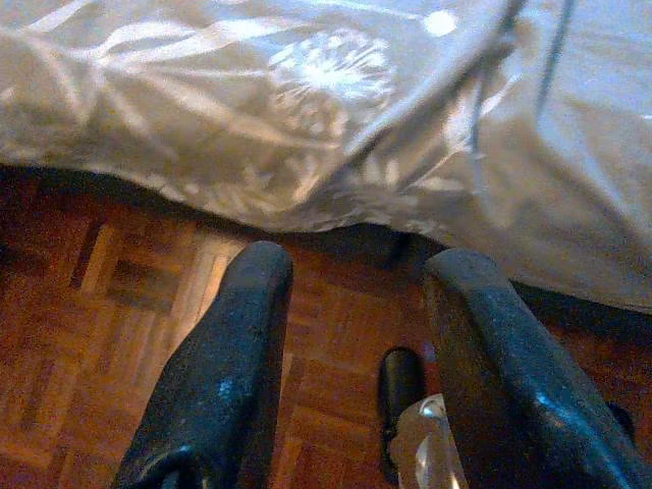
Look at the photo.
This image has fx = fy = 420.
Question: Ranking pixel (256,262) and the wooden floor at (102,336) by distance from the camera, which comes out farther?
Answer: The wooden floor at (102,336) is farther.

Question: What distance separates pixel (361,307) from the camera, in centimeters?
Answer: Close to 68cm.

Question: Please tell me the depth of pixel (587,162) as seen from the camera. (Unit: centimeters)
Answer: About 26cm.

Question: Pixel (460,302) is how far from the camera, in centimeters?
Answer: I'd say 8cm.

